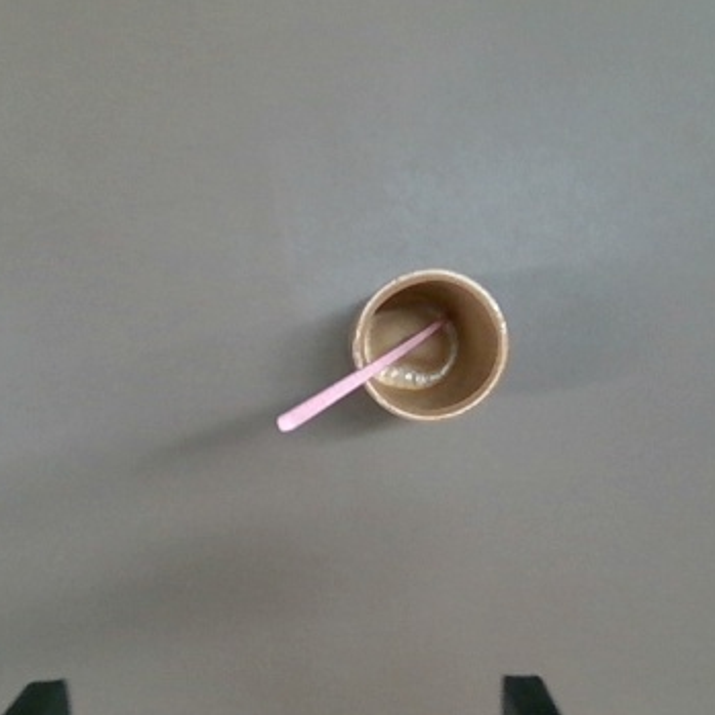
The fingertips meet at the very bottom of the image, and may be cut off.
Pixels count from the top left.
Move the end effector until it points at the pale-pink chopstick at column 345, row 386 — how far in each direction, sideways and vertical?
right by 16 millimetres, up by 44 millimetres
Find the gripper displacement, left-right and up-down in the camera view, that aligns it with the orange-brown cup at column 427, row 384.
right by 72 millimetres, up by 34 millimetres
Still short of the pale-pink chopstick at column 345, row 386 after the jaws advance 190 millimetres straight ahead? Return a boolean.
true
